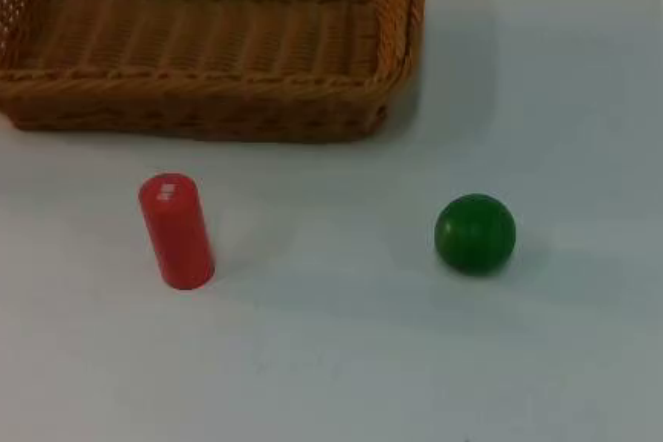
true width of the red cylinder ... 3 centimeters.
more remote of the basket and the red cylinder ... The basket.
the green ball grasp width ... 4 centimeters.
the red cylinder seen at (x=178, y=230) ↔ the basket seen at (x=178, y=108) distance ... 12 centimeters.
